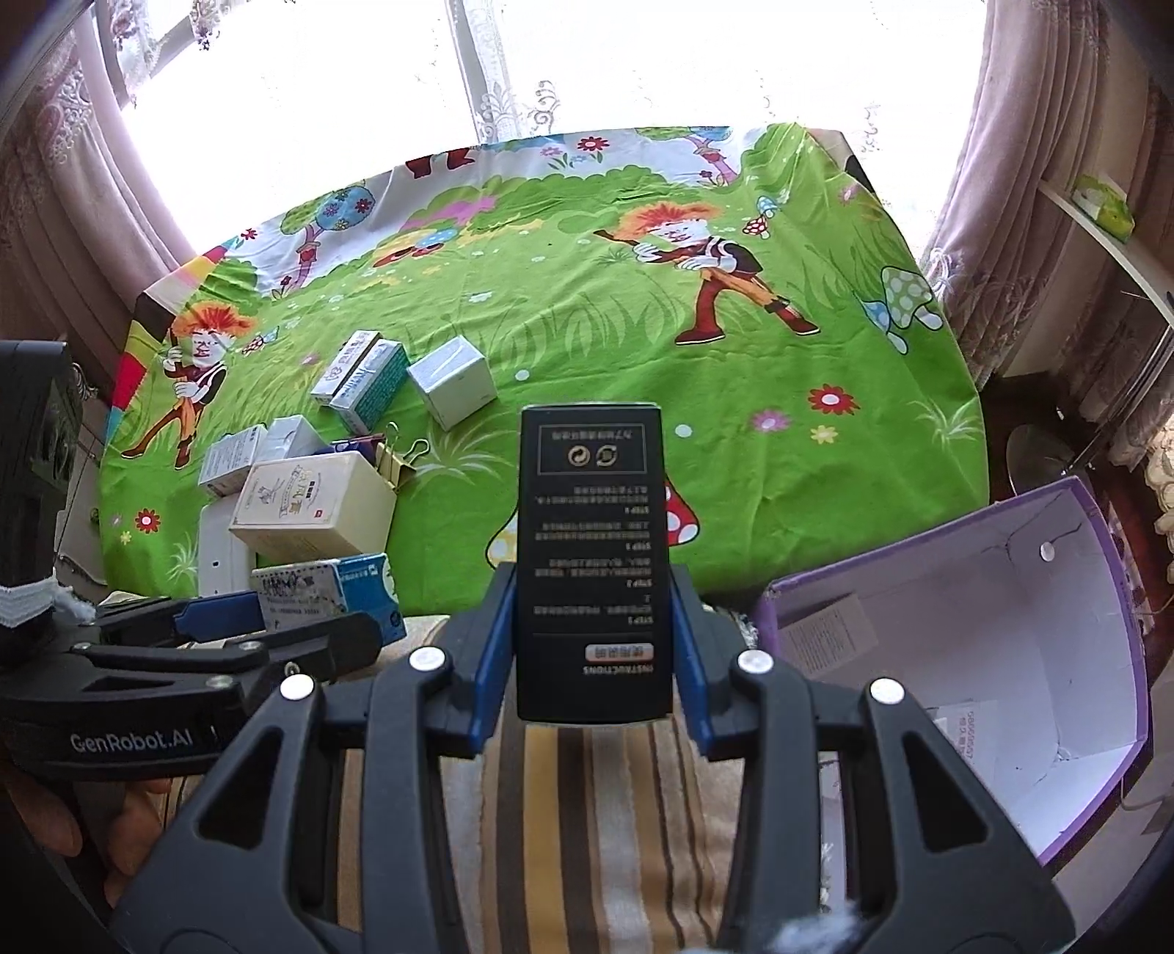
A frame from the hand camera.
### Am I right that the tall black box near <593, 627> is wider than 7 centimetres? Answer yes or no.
no

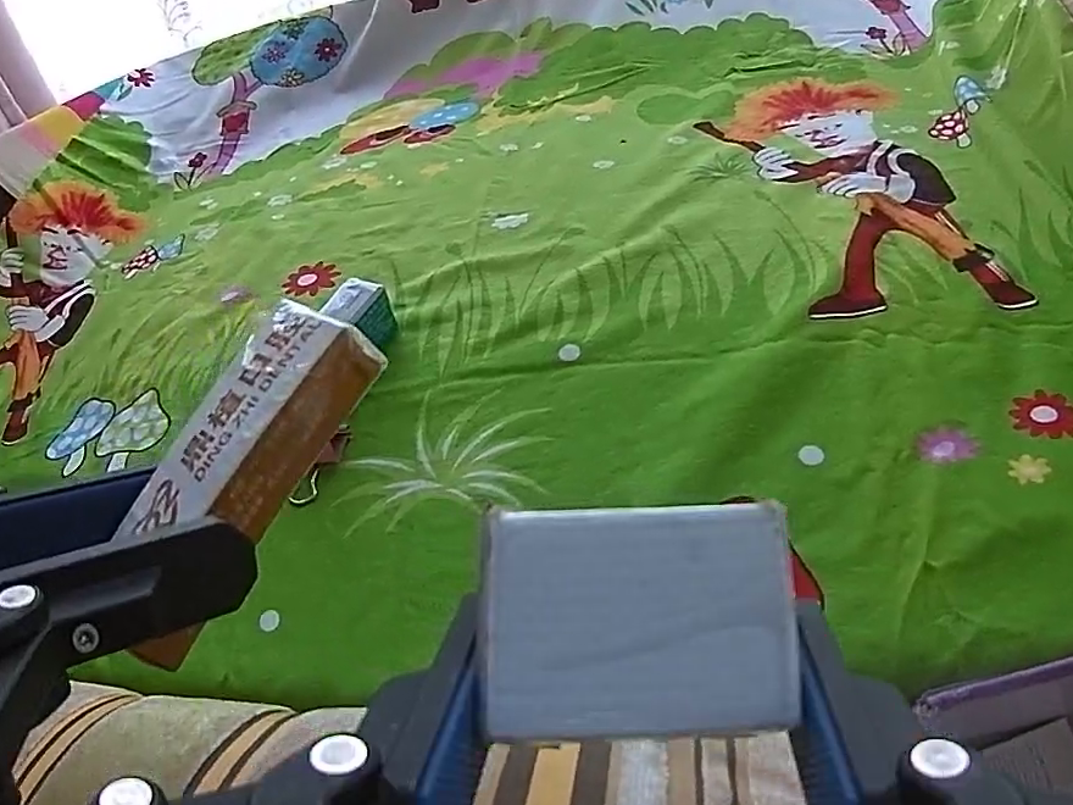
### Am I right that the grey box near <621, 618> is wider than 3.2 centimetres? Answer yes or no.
yes

